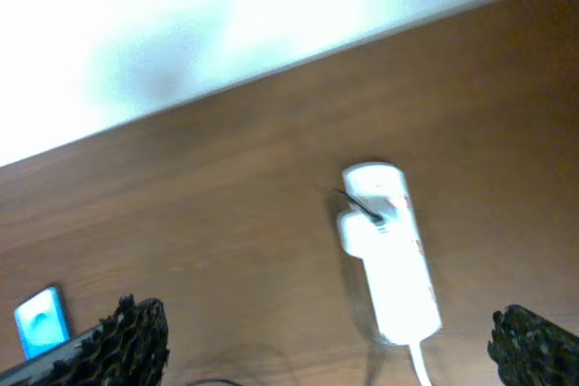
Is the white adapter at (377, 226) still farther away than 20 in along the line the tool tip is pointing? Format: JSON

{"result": false}

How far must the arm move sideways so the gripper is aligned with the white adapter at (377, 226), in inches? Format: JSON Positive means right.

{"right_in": 1.8}

